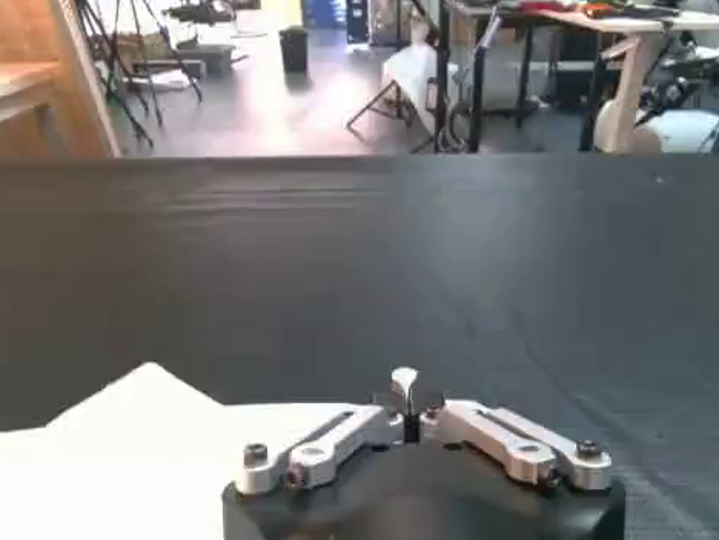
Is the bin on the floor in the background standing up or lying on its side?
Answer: The bin is standing upright.
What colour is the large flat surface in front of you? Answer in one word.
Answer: Black
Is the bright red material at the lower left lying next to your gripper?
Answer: The material at the lower left next to my gripper is white, not red.
depth of the spot at [115, 445]
Report lengths in millimeters. A rough figure will do. Digits only.
Answer: 212
